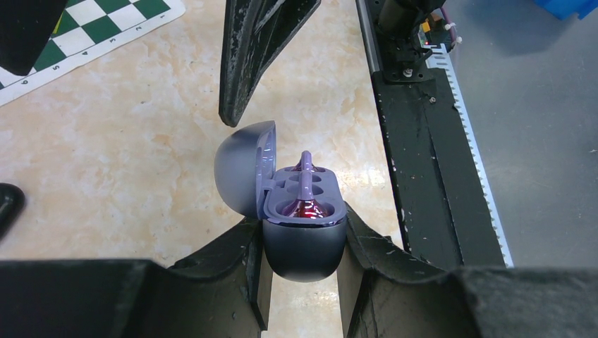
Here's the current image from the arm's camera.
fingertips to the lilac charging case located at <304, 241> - 6.2 cm.
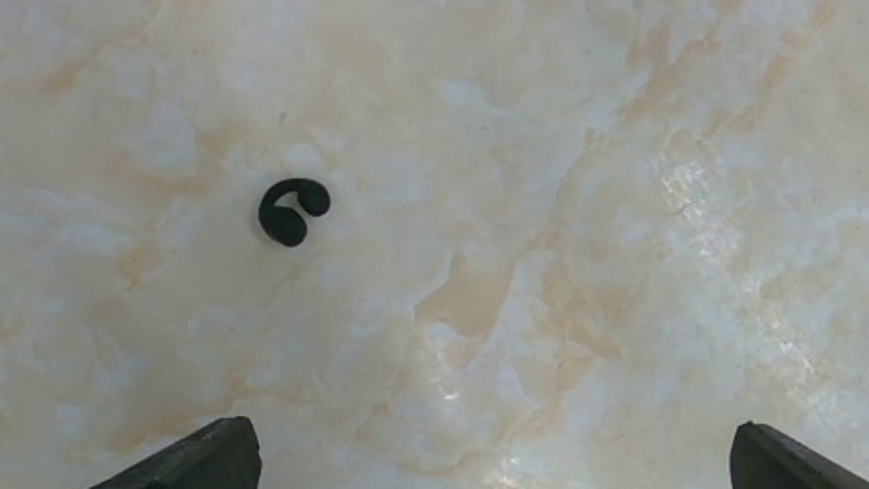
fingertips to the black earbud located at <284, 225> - 18.5 cm.
